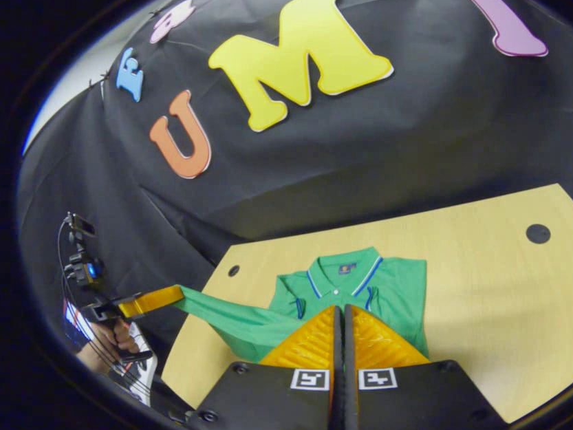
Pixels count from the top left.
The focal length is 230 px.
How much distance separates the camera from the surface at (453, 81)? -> about 24 cm
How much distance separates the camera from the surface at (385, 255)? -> about 42 cm
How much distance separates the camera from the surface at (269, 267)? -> about 62 cm
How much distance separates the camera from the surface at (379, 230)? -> about 49 cm
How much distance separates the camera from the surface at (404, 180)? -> about 43 cm
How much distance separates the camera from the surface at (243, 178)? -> about 62 cm
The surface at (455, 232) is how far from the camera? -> about 35 cm
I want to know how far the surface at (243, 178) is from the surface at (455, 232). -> about 56 cm
